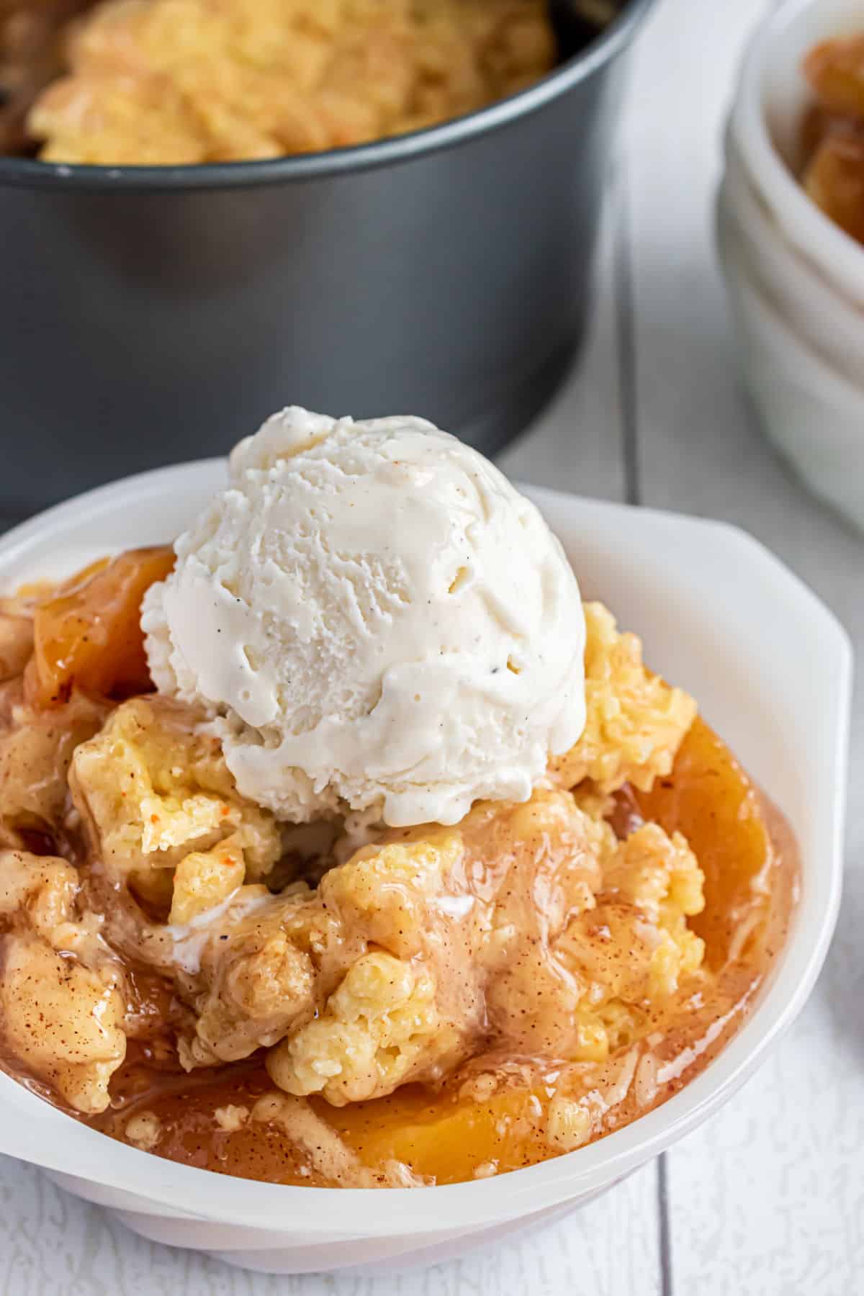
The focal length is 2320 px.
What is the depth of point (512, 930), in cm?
30.8
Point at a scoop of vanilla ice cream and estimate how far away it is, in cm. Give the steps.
Location: (371, 622)
Opposite edges: (199, 518), (569, 747)
Size in pixels = √((569 − 199)² + (747 − 518)²) = 435 px
Physical size ≈ 5.7 cm
Depth = focal length × physical size / size in pixels = 2320 × 5.7 / 435 = 30.4 cm
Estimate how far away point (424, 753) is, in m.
0.302
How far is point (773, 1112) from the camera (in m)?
0.355
